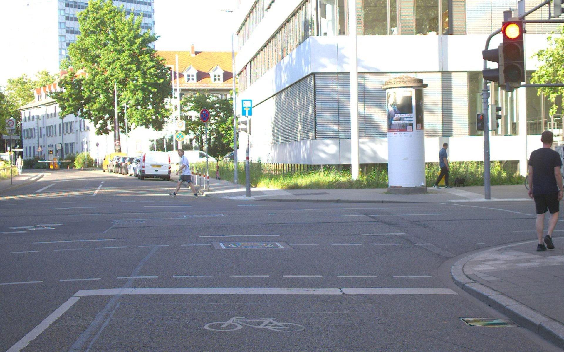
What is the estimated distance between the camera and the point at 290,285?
12041mm

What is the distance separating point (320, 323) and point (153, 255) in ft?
20.7

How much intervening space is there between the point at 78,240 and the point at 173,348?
1060cm

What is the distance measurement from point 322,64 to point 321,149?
395cm

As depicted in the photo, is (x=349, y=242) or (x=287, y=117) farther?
(x=287, y=117)

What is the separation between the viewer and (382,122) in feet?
155

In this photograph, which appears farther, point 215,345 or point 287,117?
point 287,117

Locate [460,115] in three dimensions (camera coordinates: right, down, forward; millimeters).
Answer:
(8553, -2685, 47730)

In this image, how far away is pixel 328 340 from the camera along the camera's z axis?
8551 mm

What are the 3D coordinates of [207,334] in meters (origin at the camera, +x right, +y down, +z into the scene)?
(-0.63, 1.40, 8.75)

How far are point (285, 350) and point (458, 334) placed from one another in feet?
5.85

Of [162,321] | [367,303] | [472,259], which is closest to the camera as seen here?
[162,321]

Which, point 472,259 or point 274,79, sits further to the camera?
point 274,79

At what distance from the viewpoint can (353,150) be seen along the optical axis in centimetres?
4709

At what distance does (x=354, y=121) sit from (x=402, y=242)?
30.0m

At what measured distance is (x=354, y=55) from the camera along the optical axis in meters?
47.0

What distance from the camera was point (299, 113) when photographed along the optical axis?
183ft

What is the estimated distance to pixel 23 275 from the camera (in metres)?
13.6

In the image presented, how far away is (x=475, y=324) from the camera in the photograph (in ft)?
31.0

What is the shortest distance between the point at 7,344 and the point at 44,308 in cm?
197

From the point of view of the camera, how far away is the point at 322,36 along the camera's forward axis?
154ft

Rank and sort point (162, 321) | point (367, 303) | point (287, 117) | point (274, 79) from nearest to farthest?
point (162, 321) < point (367, 303) < point (287, 117) < point (274, 79)

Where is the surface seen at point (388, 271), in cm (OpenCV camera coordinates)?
(145, 132, 1352)
